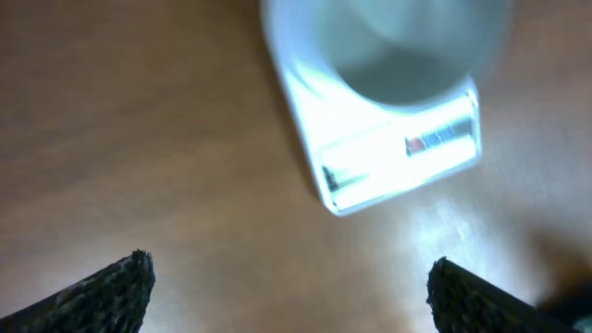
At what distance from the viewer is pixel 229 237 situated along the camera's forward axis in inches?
10.64

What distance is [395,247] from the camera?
0.990 ft

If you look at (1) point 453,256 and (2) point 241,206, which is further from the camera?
(1) point 453,256

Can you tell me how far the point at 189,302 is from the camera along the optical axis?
278 millimetres

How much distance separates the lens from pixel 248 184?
26.2 cm

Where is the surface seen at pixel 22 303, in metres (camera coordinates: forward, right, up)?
(0.253, -0.233, -0.116)

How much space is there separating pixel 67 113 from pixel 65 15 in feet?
0.23

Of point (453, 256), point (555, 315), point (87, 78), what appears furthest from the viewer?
point (555, 315)

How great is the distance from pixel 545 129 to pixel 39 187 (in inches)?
18.25

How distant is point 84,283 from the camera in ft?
0.24

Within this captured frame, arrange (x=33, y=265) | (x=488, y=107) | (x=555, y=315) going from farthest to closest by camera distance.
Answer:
(x=555, y=315)
(x=488, y=107)
(x=33, y=265)

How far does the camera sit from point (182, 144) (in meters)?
0.25

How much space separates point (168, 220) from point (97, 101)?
0.11 m

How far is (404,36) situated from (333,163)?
10.8cm

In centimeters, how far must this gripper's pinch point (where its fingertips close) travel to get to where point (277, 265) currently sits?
19.9

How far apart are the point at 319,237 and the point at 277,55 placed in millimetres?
166

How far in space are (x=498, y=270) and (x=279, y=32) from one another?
339 mm

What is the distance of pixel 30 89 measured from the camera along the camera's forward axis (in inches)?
8.66

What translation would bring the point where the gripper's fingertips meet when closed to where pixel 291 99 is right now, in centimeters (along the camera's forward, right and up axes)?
(13.5, -0.2, 8.5)

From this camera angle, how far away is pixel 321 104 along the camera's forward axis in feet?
0.76

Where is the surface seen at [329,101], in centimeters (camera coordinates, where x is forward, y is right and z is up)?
(23.2, 2.6, 5.1)

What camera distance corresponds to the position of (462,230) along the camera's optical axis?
0.31 m

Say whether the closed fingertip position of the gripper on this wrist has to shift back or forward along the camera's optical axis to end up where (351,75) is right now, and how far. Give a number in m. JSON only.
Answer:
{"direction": "forward", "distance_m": 0.117}

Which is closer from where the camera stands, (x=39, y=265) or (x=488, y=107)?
(x=39, y=265)

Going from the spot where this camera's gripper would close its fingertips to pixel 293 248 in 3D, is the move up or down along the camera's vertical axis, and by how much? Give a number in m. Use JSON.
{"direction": "down", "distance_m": 0.043}

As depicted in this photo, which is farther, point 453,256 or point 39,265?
point 453,256

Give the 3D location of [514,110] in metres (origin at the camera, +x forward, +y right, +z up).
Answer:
(0.290, 0.213, 0.055)
